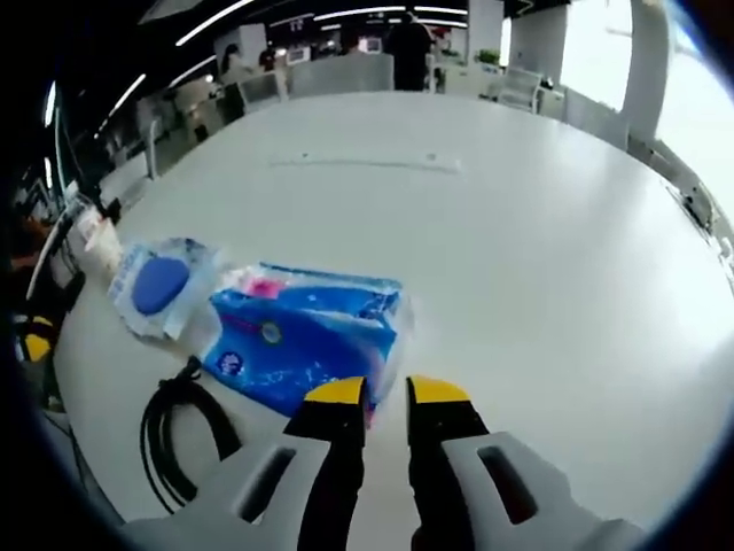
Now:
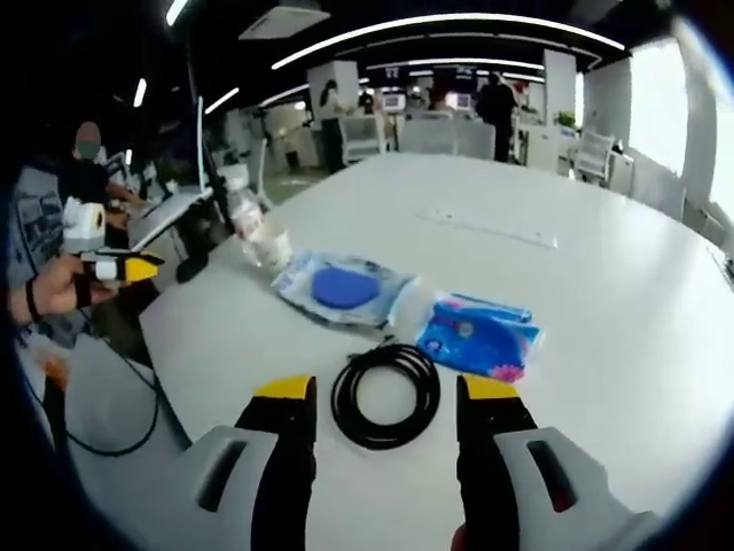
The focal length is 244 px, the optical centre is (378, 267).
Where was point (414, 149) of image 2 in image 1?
[307, 95]
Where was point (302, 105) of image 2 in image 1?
[210, 77]
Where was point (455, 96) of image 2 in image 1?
[365, 42]
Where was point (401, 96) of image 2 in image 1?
[307, 49]
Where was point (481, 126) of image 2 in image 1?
[377, 57]
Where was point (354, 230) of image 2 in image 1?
[198, 200]
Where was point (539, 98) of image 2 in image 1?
[462, 42]
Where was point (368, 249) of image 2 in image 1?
[201, 221]
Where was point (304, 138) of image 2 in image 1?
[210, 110]
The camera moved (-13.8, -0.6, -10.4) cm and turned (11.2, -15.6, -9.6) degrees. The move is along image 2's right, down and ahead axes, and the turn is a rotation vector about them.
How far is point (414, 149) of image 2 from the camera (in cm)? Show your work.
Same point in image 1: (307, 95)
Lens distortion: too large to triangulate
Depth ≈ 106.1 cm
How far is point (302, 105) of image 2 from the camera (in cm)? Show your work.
Same point in image 1: (210, 77)
Lens distortion: too large to triangulate
Depth ≈ 369.0 cm
